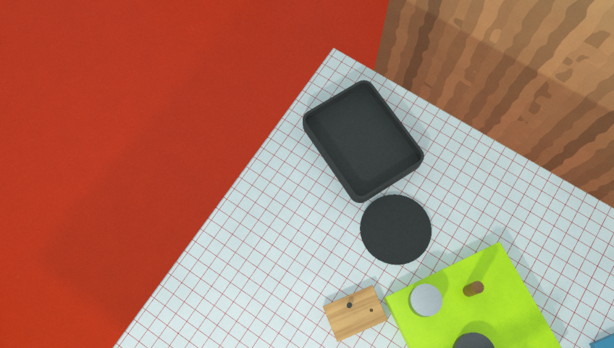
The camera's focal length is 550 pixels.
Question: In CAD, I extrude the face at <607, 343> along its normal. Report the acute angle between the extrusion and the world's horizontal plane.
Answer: 89°

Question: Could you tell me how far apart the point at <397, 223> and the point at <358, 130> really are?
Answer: 138 millimeters

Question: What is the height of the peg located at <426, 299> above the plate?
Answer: 19 millimeters

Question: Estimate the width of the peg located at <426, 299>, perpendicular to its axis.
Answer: 37 millimeters

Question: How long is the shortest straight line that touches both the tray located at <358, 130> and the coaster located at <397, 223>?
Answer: 6 millimeters

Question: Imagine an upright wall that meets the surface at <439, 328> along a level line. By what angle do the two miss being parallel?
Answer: 90°

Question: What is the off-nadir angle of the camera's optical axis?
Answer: 18°

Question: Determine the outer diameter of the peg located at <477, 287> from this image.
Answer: 14 millimeters

